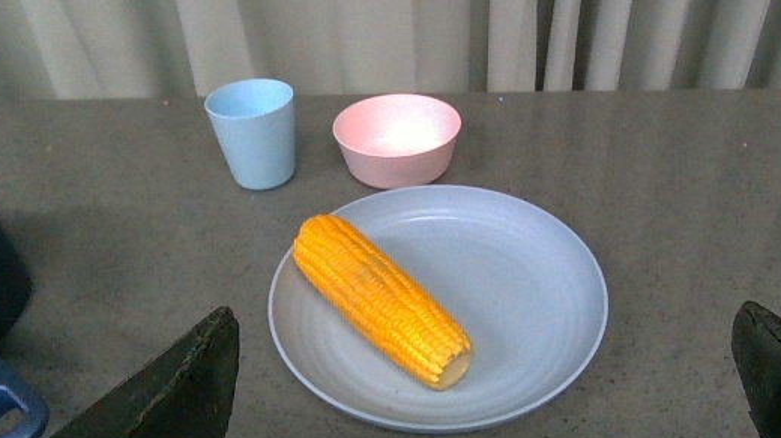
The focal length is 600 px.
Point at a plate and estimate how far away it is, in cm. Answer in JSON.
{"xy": [499, 261], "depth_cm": 45.8}
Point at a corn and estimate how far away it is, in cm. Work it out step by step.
Position in the image: (382, 300)
Edges: (356, 329), (406, 275)
Size in the image = √((406 − 356)² + (329 − 275)²) = 74 px
Actual size ≈ 4.6 cm
Distance from the camera = focal length × actual size ÷ size in the image = 600 × 4.6 ÷ 74 = 37.3 cm
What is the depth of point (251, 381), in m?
0.37
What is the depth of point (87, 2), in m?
0.66
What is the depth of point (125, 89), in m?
0.73
